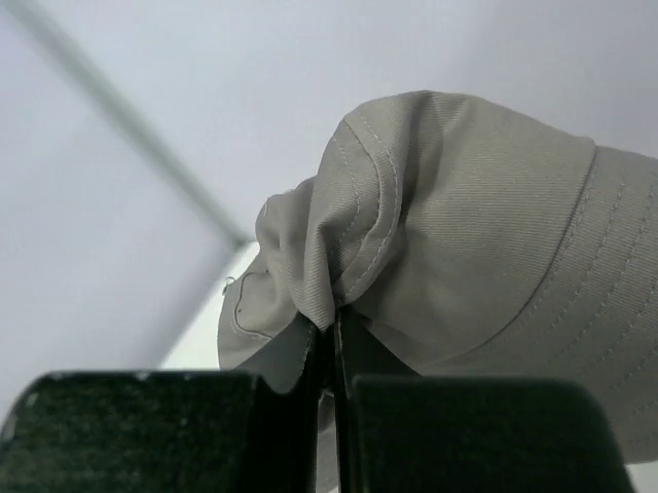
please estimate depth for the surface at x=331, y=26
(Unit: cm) 46.2 centimeters or so.
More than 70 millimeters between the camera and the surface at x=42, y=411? No
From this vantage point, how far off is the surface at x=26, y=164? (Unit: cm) That's 73.0 centimeters.
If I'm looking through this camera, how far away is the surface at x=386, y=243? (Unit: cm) 12.1 centimeters.
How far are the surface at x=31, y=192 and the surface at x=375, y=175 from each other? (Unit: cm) Roughly 85.2 centimeters in a straight line.
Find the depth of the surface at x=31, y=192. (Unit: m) I'd say 0.740 meters.
